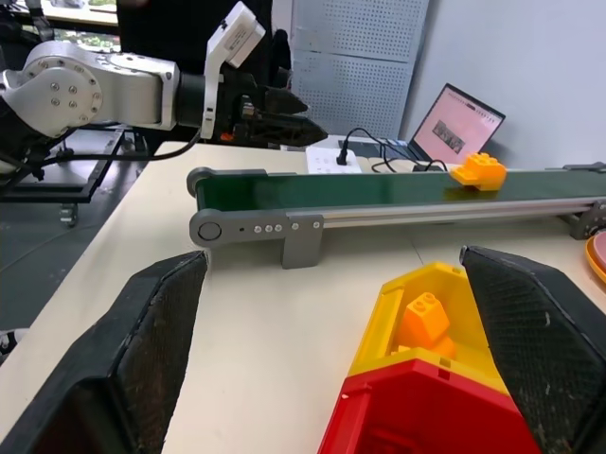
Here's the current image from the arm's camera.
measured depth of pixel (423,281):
32.7 cm.
